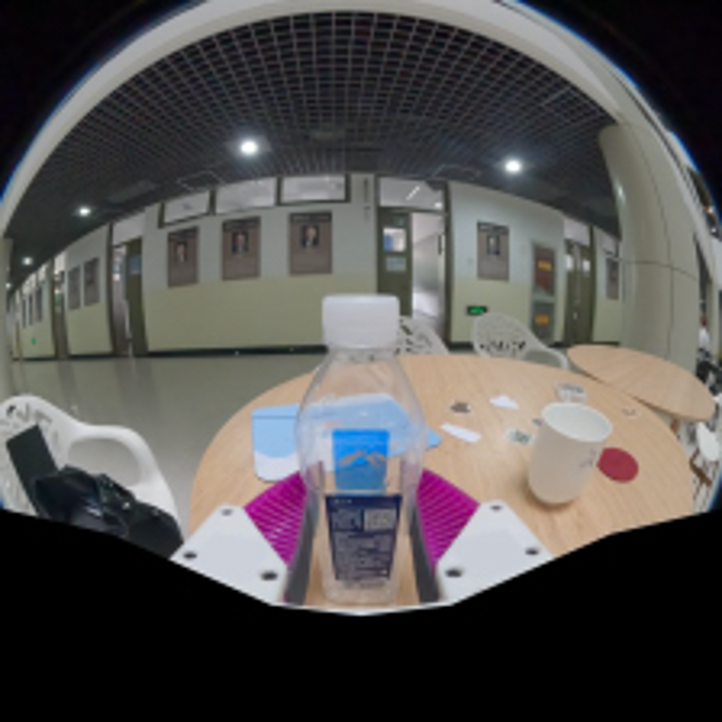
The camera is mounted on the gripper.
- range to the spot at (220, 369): 329.6 centimetres
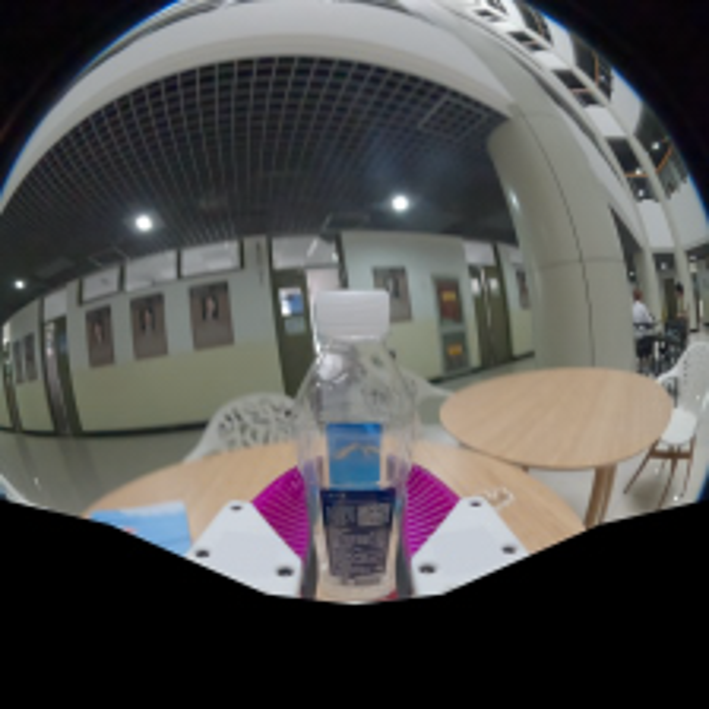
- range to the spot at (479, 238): 497.7 centimetres
